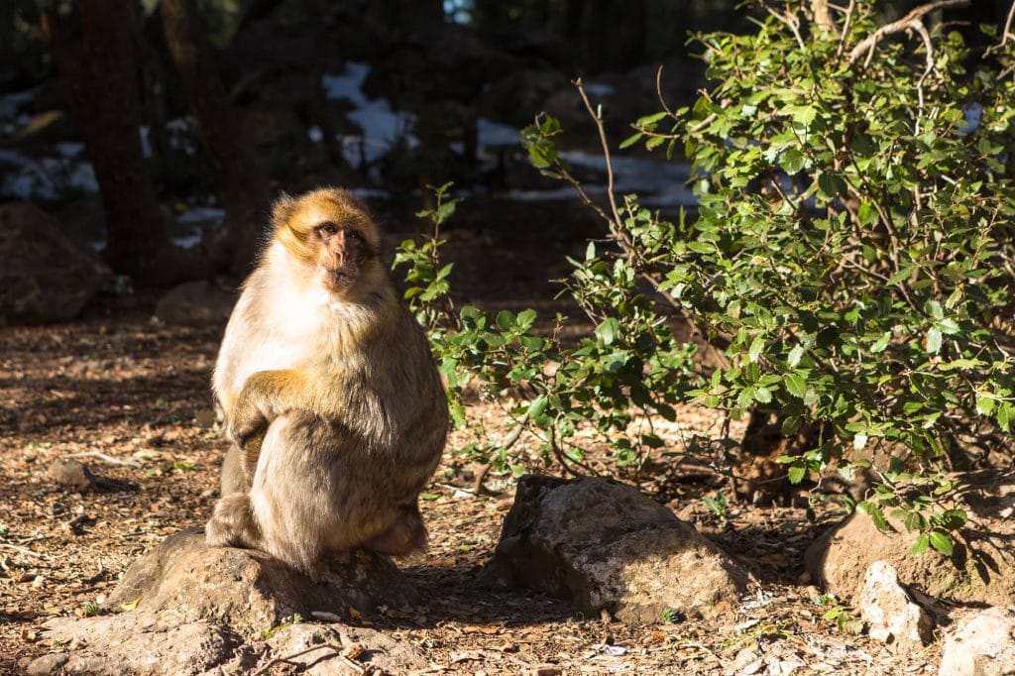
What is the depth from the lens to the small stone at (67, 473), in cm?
557.0
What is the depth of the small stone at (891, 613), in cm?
396.1
